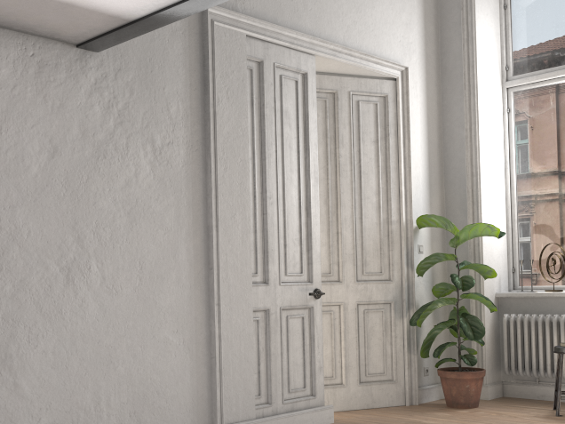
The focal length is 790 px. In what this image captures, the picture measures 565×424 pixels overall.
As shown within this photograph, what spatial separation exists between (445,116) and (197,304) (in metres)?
3.49

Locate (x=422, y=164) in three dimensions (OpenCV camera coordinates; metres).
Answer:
(1.24, -0.42, 7.20)

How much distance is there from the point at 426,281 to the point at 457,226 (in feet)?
2.01

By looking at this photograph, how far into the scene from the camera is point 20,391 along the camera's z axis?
13.3ft

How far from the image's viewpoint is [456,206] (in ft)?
24.1

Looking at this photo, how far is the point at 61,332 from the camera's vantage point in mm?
4278

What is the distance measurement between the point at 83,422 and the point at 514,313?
4.31m

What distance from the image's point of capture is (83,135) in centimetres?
451

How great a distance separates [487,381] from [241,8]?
3.88 meters

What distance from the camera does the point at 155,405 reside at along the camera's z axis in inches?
186

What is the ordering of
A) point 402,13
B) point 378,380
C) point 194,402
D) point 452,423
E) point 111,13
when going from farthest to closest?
point 402,13 > point 378,380 > point 452,423 > point 194,402 > point 111,13

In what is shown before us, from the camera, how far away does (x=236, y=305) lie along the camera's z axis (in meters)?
5.32

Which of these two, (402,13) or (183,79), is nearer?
(183,79)

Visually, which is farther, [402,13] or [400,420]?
[402,13]

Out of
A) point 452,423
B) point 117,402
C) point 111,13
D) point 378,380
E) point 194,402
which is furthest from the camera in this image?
point 378,380

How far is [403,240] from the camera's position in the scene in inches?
270

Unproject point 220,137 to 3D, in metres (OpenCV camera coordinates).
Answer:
(-0.42, -0.50, 5.34)

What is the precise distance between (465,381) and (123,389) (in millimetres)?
3156

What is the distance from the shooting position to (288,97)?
596cm

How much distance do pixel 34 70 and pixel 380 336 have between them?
12.3ft

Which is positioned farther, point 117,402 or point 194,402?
point 194,402

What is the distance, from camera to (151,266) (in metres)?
4.80

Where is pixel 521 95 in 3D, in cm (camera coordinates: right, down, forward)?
(219, -106, 756)
